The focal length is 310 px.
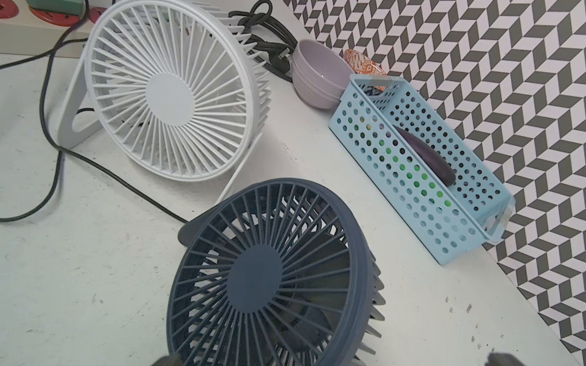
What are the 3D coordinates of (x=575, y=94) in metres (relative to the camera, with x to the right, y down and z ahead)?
(0.408, -0.120, 0.427)

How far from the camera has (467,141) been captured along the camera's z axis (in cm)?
53.3

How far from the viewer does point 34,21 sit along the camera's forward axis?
29.6 cm

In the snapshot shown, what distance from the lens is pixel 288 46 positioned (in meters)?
0.547

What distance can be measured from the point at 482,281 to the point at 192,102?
481 mm

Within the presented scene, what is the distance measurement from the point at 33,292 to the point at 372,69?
602mm

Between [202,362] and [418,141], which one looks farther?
[418,141]

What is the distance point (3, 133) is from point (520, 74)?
630 millimetres

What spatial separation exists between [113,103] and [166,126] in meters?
0.041

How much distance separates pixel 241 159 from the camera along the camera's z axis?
263 mm

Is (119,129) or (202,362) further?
(119,129)

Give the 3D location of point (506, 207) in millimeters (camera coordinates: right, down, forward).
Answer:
(328, 36, 459)

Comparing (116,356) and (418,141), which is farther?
(418,141)

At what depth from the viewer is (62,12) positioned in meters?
0.316

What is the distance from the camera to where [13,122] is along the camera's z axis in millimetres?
265

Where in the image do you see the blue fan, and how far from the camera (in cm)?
(272,280), 17.2 cm

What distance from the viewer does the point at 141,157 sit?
262mm

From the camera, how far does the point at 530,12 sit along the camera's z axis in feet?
1.473
